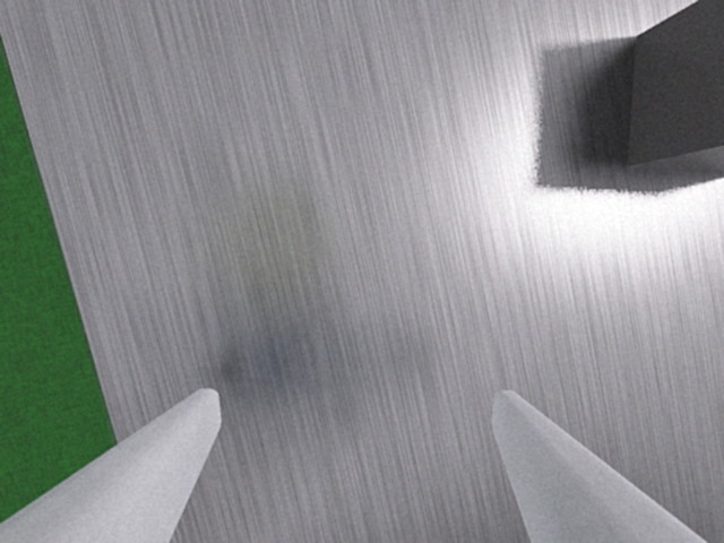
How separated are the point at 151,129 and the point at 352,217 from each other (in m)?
0.06

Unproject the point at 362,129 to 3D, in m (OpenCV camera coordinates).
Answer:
(0.000, -0.042, 0.142)

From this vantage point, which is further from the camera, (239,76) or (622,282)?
(622,282)

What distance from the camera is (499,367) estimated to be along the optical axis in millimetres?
155

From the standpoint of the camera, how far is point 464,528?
156 mm

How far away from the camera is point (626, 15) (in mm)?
155

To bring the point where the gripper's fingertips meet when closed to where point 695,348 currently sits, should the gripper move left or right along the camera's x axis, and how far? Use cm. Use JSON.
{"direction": "right", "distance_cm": 11.9}

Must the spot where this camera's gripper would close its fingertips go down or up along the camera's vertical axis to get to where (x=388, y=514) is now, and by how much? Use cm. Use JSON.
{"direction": "down", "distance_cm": 4.2}

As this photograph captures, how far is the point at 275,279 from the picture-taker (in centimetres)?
14.0

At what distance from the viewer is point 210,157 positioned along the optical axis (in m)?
0.14

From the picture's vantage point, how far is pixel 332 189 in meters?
0.14

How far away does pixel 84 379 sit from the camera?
2.949ft

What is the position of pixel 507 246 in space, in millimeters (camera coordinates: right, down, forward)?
(47, -8, 153)

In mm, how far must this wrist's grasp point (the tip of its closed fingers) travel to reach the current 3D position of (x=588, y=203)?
102

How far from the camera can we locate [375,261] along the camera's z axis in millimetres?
145

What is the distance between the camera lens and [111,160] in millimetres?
131

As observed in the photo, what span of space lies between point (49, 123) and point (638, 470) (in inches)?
8.42

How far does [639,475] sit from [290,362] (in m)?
0.13

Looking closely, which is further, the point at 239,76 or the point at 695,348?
the point at 695,348

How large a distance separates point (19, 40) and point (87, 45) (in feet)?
0.05

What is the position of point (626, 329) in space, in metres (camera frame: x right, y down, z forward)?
(0.090, 0.020, 0.162)

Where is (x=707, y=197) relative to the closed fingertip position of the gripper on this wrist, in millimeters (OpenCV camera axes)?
(121, -60, 44)

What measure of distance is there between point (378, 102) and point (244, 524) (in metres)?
0.13

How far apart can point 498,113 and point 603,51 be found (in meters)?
0.04

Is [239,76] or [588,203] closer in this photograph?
[239,76]
